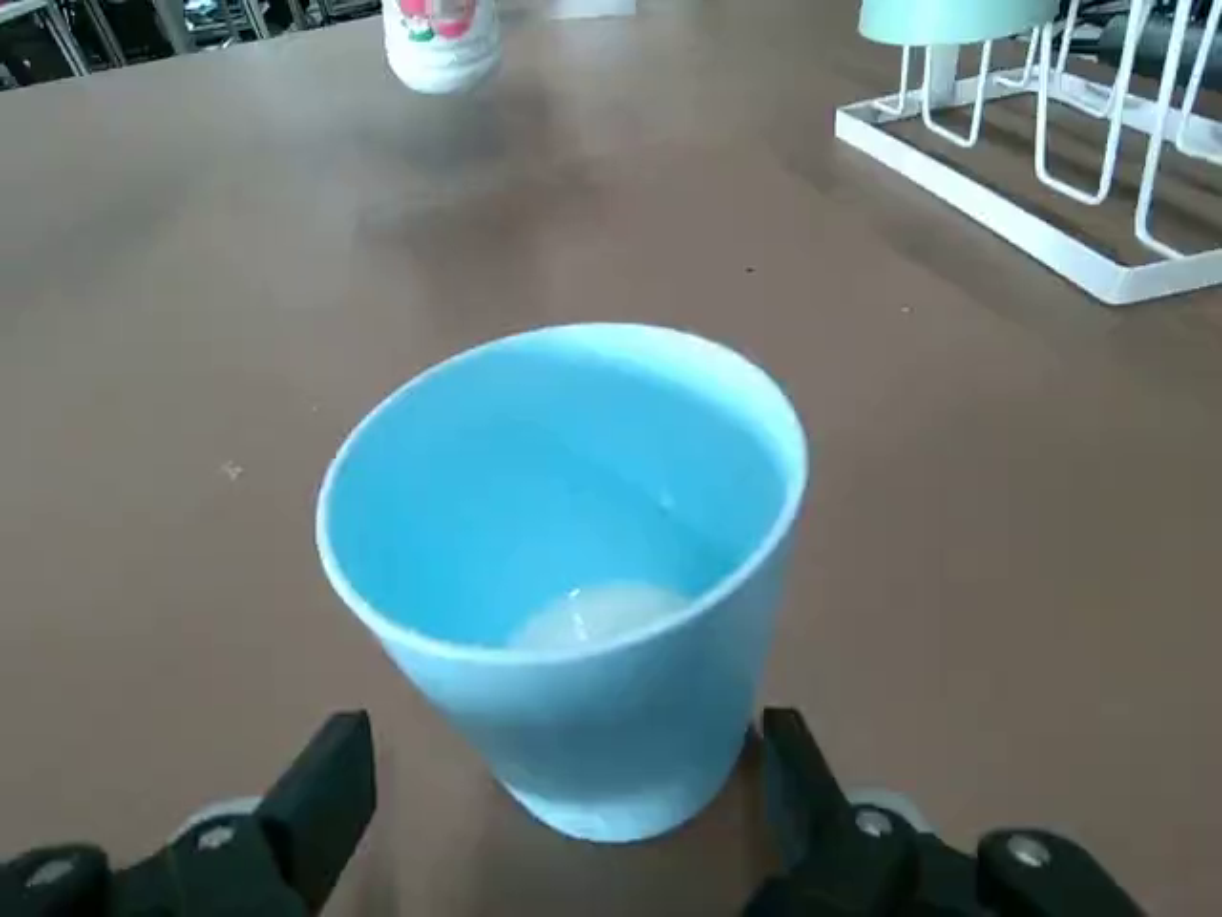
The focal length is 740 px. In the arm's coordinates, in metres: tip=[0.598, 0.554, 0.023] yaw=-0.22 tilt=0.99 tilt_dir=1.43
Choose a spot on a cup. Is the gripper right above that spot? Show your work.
Cup: pixel (569, 574)
Where the gripper would land: (584, 757)
Gap right in the picture ~ -0.001 m
Gap up in the picture ~ 0.035 m
Picture right, in the arm's axes = (cos(yaw), sin(yaw)) = (cos(-0.22), sin(-0.22)) = (0.976, -0.218)
Picture up, in the arm's axes = (-sin(yaw), cos(yaw)) = (0.218, 0.976)
Move = gap right * picture right + gap up * picture up = -0.001 * (0.976, -0.218) + 0.035 * (0.218, 0.976) = (0.007, 0.034) m
Goal = tip + move = (0.598, 0.554) + (0.007, 0.034) = (0.605, 0.588) m
Length of the move = sqrt(0.007**2 + 0.034**2) = 0.035 m
Lined up (within 0.02 m)? 0.035 >= 0.02, so no
